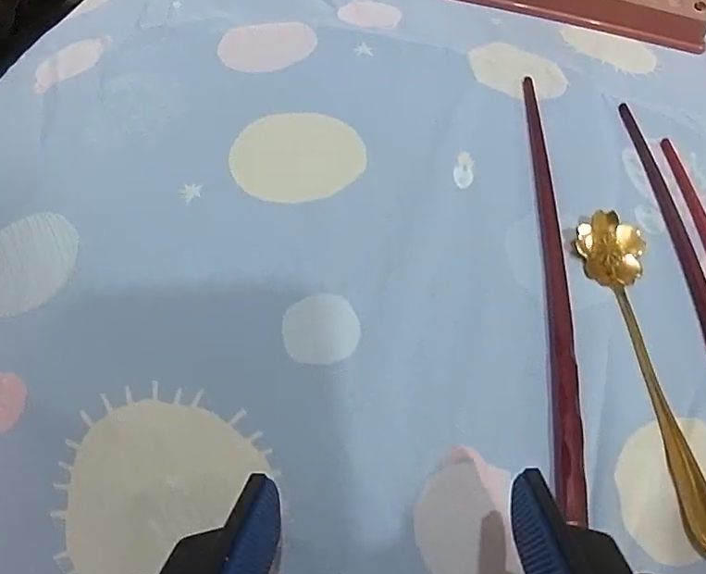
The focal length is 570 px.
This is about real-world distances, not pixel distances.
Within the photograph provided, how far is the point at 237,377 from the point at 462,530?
0.248ft

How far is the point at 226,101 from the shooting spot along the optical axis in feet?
0.78

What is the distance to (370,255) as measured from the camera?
187mm

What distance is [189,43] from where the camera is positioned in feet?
0.88

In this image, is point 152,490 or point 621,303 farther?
point 621,303

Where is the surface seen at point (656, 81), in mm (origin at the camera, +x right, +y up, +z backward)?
(163, 117, -267)

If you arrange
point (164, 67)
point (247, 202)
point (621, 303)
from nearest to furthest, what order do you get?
point (621, 303) < point (247, 202) < point (164, 67)

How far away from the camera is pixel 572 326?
0.17 metres

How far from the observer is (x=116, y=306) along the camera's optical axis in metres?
0.17

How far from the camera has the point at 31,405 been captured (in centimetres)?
15.3

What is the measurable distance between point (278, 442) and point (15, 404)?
8.7cm

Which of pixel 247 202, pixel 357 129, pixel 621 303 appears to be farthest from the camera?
pixel 357 129

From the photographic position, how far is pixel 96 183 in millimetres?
210

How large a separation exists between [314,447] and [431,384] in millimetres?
38

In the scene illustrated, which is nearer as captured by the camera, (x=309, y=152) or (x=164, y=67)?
(x=309, y=152)

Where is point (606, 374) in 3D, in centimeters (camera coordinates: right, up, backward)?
(7.7, -2.6, -16.0)

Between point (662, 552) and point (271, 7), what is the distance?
31.1 centimetres

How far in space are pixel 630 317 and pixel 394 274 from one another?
0.08 meters

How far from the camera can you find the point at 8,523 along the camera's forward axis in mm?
131

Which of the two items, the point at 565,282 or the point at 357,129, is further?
the point at 357,129

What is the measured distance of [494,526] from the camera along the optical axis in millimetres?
134

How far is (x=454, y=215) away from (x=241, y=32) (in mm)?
162

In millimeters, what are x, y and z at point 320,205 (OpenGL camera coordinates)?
(-12, 29, -200)
